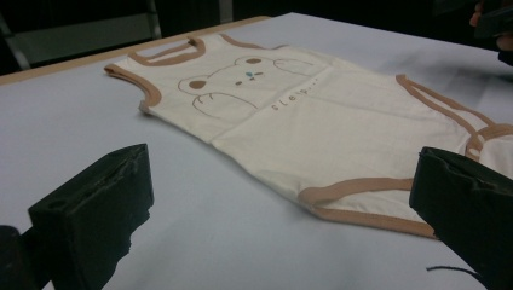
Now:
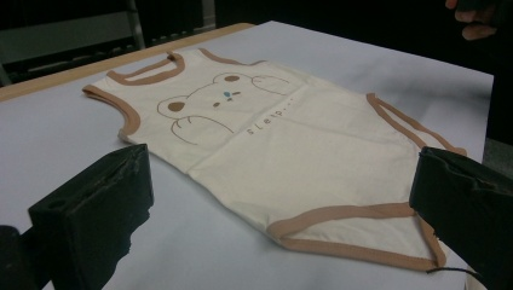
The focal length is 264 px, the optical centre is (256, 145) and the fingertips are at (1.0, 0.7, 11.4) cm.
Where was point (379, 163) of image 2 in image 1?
[416, 139]
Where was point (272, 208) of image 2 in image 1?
[303, 177]
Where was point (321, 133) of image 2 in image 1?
[350, 110]
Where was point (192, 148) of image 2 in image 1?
[214, 121]
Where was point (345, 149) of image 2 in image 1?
[377, 125]
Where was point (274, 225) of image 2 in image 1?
[306, 191]
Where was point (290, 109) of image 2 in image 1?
[316, 88]
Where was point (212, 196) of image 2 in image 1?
[237, 164]
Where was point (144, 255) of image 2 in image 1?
[167, 227]
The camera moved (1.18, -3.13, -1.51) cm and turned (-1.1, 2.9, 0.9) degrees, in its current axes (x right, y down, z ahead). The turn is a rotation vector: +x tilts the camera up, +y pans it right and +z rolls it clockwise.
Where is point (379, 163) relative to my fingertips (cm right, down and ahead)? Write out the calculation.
Same point in image 1: (416, 139)
Lens distortion: small
Without the rotation = (416, 139) rotated by (1.1, -2.9, -0.9) degrees = (398, 132)
Shift in y = 132 - 163 = -31 px
Pixels from centre = 132 - 145 = -13 px
Depth = (focal length * move down - pixels from centre * move ahead) / shift = (264 * (-3.13) - (-13) * (-1.51)) / (-31) = (-826.32 - 19.63) / (-31) = -845.95 / (-31) = 27.3 cm
Right of the camera = (x - centre x) * depth / focal length = (379 - 256) * 27.3 / 264 = 12.7 cm
Down from the camera = (y - centre y) * depth / focal length = (163 - 145) * 27.3 / 264 = 1.9 cm
From the fingertips = (right, down, depth) - fingertips = (12.7, 1.9, 27.3) - (1.0, 0.7, 11.4) = (11.7, 1.2, 15.9) cm
Is that point where the fingertips would close? no
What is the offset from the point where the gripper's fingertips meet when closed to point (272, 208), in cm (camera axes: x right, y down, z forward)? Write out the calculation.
Same point in image 1: (303, 177)
Lens distortion: small
Without the rotation = (303, 177) rotated by (1.1, -2.9, -0.9) degrees = (290, 171)
Shift in y = 171 - 208 = -37 px
Pixels from centre = 171 - 145 = 26 px
Depth = (focal length * move down - pixels from centre * move ahead) / shift = (264 * (-3.13) - 26 * (-1.51)) / (-37) = (-826.32 - (-39.26)) / (-37) = -787.06 / (-37) = 21.3 cm
Right of the camera = (x - centre x) * depth / focal length = (272 - 256) * 21.3 / 264 = 1.3 cm
Down from the camera = (y - centre y) * depth / focal length = (208 - 145) * 21.3 / 264 = 5.1 cm
From the fingertips = (right, down, depth) - fingertips = (1.3, 5.1, 21.3) - (1.0, 0.7, 11.4) = (0.3, 4.4, 9.9) cm
Is that point where the fingertips would close? no
